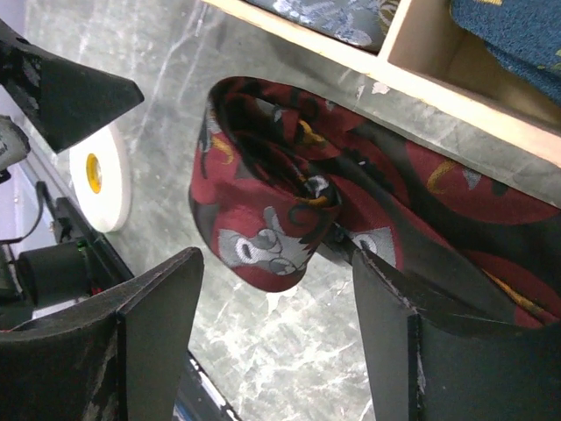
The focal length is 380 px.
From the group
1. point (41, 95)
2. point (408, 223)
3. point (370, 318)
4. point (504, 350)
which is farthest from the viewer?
point (41, 95)

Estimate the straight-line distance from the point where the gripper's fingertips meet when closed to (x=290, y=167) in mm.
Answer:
49

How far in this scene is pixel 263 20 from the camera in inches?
5.68

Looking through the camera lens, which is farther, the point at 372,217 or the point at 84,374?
the point at 372,217

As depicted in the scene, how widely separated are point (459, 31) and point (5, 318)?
1.348ft

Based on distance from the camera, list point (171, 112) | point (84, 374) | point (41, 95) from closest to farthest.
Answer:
point (84, 374) → point (41, 95) → point (171, 112)

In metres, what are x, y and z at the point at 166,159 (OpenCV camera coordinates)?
(-0.090, -0.041, 0.304)

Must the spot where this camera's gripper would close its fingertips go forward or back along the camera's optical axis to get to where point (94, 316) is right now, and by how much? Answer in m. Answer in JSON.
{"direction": "back", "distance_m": 0.068}

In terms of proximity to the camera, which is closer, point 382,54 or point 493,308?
point 382,54

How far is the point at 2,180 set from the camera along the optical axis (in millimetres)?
228

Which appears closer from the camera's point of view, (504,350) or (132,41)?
(504,350)

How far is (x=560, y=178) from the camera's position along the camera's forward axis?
0.424ft

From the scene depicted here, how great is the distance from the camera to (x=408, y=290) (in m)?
0.096

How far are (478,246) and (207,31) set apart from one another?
20.7 centimetres

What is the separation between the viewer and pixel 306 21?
12.7 centimetres

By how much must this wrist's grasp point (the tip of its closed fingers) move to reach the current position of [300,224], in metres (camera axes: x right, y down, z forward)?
(0.009, -0.012, 0.007)

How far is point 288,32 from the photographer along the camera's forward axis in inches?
5.42

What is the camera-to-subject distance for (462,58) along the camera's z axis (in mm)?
142

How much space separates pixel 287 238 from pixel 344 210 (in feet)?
0.117

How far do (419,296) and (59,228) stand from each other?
1.554ft

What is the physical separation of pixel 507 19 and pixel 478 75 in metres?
0.053

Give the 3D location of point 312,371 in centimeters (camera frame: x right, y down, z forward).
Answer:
(1.9, 9.6, 22.8)

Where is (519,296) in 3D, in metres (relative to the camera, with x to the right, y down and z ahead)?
(0.089, 0.032, 0.138)

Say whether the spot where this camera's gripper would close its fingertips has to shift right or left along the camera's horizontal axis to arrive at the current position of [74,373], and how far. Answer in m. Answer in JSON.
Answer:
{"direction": "left", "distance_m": 0.032}

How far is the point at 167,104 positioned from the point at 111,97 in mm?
72

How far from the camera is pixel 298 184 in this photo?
0.583ft

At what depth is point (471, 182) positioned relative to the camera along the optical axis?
14.5 cm
